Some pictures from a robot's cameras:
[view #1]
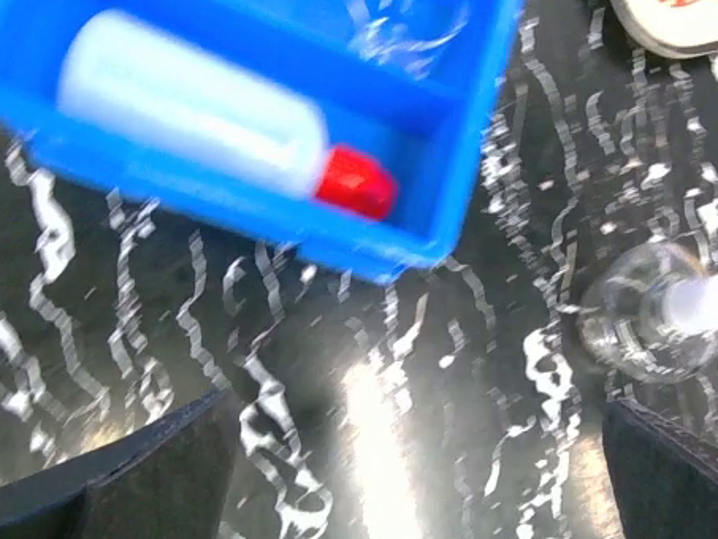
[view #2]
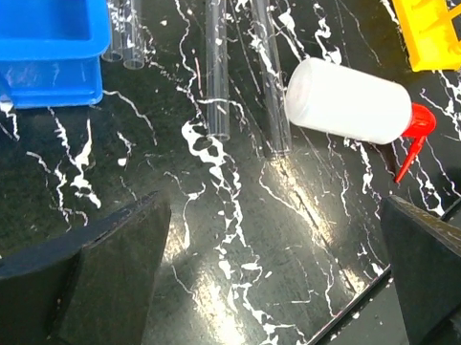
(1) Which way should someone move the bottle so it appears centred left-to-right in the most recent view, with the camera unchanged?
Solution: left
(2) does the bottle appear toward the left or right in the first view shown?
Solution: left
